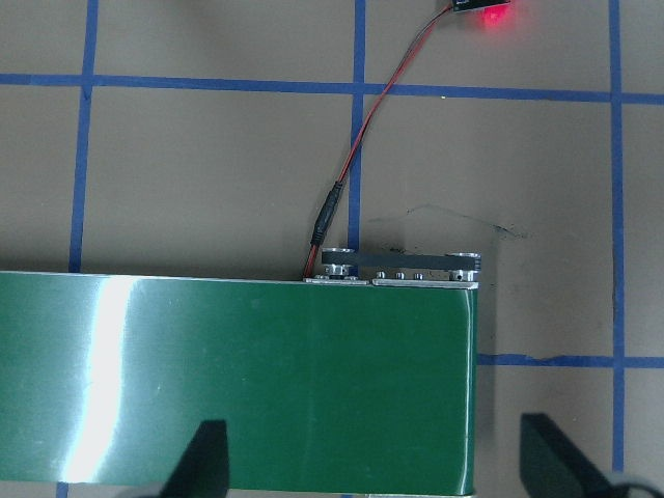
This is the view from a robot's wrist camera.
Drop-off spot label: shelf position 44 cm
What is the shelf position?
44 cm
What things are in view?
A green panel with metal hardware and a black strip on its edge, a red and black cable, a glowing red light, blue grid lines, and dark gripper tips.
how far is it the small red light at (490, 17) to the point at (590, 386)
That's roughly 345mm.
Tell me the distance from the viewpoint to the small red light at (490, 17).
The small red light at (490, 17) sits about 436mm away.
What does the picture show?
A glossy green panel lies on a grey surface marked with blue lines, with a thin cable running from its edge up to a small device glowing red.
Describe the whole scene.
A grey surface is divided by blue lines into a grid, and a long, shiny green panel lies across the lower left. A black strip and metal fittings sit along its upper edge, and a red and black cable leads up to a small dark device with a red glow. Two dark, blurry gripper tips show at the bottom.
